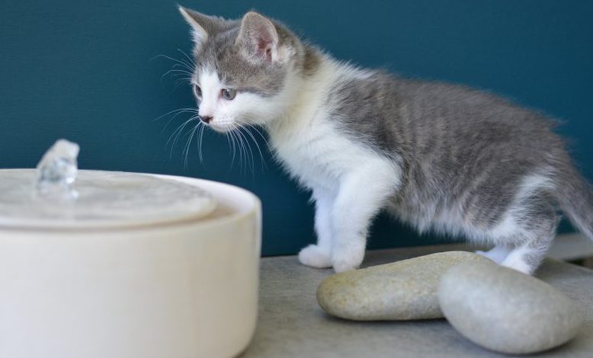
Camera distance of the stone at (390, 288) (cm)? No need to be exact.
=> 66 cm.
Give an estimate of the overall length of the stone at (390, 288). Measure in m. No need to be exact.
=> 0.11 m.
